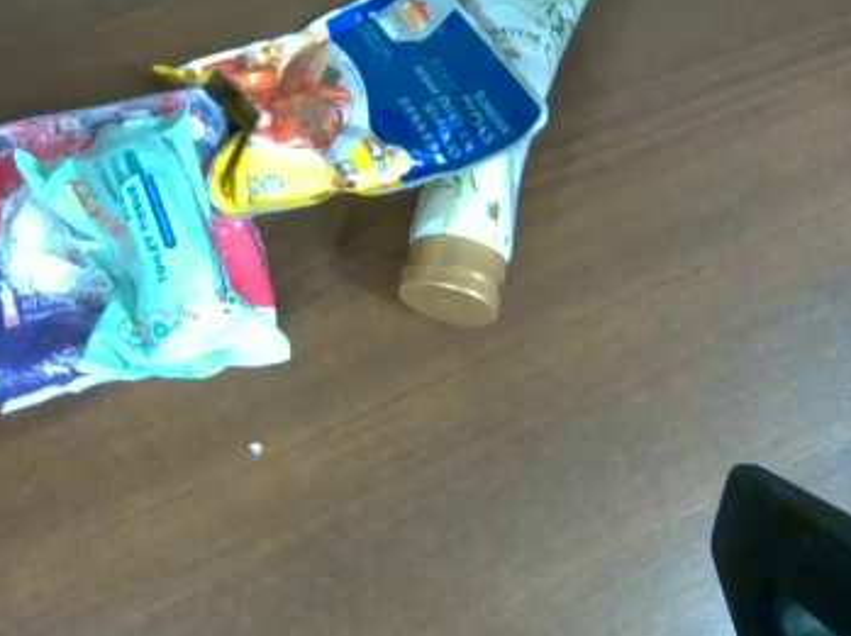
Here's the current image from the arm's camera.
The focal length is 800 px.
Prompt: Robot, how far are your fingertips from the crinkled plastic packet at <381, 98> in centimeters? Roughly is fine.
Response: approximately 32 cm

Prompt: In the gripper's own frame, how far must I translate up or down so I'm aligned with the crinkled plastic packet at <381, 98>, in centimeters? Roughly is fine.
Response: 4 cm down

